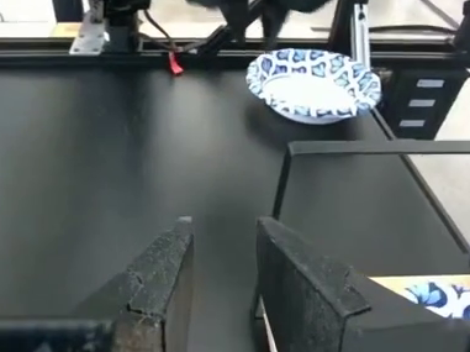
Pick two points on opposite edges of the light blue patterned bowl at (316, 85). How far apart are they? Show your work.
True span ≈ 17.8 cm
Edge pixels: (246, 83), (381, 90)
Span in the image = √((381 − 246)² + (90 − 83)²) = 135 px
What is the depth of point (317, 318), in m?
0.07
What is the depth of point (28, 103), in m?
0.57
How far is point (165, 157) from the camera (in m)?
0.49
